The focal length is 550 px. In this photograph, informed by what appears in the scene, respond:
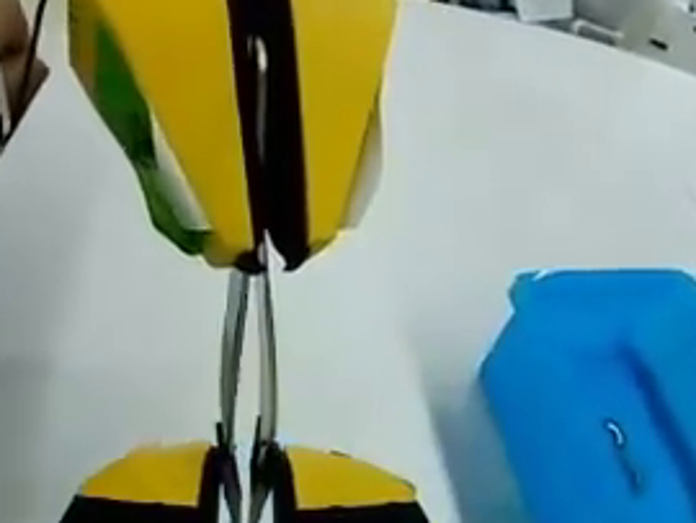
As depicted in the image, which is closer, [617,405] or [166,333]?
[166,333]

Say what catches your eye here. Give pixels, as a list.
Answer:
- tweezers [248, 374]

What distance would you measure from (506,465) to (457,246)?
135mm

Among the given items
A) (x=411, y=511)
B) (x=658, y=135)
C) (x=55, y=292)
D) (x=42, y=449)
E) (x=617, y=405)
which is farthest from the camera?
(x=658, y=135)

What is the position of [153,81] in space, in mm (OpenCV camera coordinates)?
(-25, -23, 64)

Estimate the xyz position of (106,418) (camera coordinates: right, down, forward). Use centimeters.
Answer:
(-8.3, 5.8, 17.6)

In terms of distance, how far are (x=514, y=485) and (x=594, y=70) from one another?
67.5 centimetres

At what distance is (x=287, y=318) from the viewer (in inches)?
9.28

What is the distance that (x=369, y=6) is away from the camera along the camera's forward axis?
0.079 metres

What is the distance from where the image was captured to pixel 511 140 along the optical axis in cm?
43.3

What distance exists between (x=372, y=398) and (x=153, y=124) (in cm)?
17.1

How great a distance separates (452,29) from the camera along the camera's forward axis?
25.93 inches

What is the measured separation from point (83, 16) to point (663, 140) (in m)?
0.643

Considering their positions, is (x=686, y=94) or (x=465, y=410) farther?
(x=686, y=94)

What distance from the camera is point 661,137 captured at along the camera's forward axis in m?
0.553

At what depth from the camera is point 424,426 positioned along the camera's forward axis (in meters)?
0.211

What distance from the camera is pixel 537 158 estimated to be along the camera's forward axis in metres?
0.420

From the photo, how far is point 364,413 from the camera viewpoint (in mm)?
209
